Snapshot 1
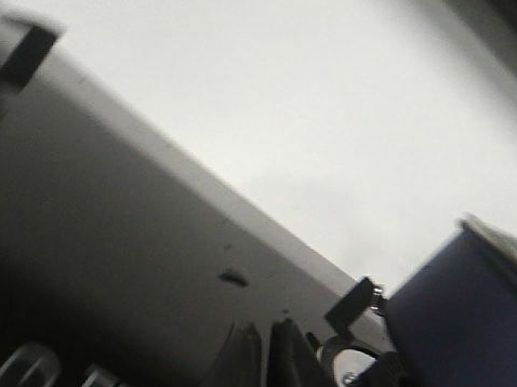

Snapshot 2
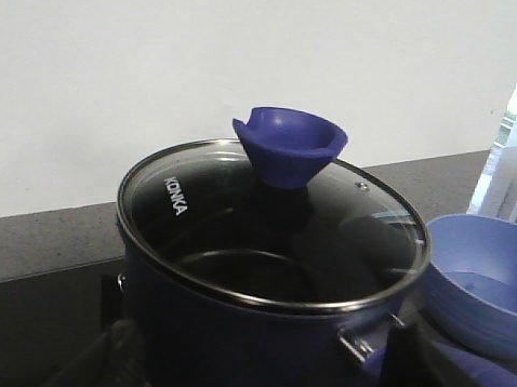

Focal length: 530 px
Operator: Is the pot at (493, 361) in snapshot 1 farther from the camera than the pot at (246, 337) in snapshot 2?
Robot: Yep.
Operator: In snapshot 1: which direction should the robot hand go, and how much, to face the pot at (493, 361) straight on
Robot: Right 12.4cm, down 10.6cm.
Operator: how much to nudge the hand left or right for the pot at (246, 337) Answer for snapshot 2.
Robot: Left 0.8cm.
